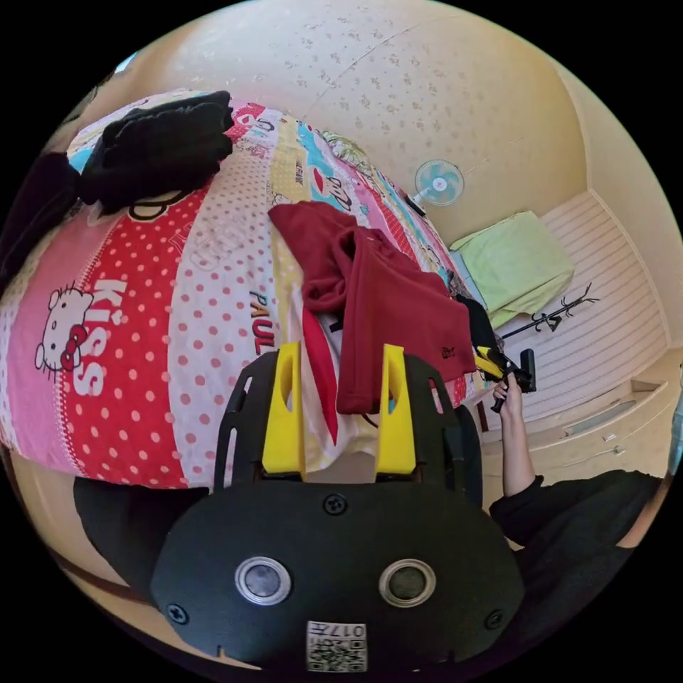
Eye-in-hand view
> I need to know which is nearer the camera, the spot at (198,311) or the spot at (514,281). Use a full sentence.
From the camera's viewpoint, the closer of the spot at (198,311) and the spot at (514,281) is the spot at (198,311).
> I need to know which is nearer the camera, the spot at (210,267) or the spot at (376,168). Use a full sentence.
Of the spot at (210,267) and the spot at (376,168), the lower depth value goes to the spot at (210,267).
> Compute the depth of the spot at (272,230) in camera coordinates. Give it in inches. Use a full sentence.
The distance from the camera to the spot at (272,230) comes out to 10 in.
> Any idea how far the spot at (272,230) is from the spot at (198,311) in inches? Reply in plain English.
Straight-line distance, the spot at (272,230) to the spot at (198,311): 7 in.
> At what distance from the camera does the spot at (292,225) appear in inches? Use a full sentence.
The spot at (292,225) has a depth from the camera of 10 in.
